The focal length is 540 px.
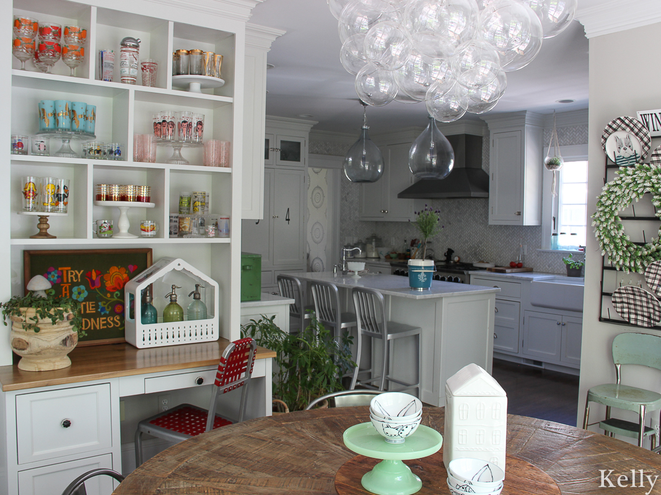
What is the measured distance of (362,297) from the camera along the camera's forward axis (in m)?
4.18

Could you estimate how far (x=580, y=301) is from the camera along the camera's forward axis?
488 cm

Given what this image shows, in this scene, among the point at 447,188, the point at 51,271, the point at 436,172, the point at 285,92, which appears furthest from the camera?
the point at 447,188

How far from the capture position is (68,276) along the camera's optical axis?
2.71 meters

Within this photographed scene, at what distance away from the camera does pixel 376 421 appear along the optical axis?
129 centimetres

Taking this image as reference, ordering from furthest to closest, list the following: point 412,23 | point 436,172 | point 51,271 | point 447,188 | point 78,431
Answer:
point 447,188 → point 436,172 → point 51,271 → point 78,431 → point 412,23

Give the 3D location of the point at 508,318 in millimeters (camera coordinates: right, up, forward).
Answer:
(1860, -742, 5557)

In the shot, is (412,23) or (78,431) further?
(78,431)

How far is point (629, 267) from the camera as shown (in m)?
2.83

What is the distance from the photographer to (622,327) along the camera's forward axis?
299cm

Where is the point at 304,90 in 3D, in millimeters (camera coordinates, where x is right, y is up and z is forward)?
(-243, 1480, 5040)

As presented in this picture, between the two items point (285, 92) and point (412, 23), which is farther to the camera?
point (285, 92)

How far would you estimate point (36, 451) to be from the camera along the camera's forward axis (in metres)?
2.16

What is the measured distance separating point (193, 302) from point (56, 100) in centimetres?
117

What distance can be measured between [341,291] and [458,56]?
3.50 m

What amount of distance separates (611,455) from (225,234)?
2032 mm

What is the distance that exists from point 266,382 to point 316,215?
4.88 metres

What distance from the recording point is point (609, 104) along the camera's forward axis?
9.91ft

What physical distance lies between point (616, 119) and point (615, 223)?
0.58 metres

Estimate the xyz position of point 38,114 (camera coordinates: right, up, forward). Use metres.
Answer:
(-1.38, 0.63, 2.57)

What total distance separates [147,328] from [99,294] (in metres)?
0.34

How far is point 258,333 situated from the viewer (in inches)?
145

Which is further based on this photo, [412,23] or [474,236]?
[474,236]
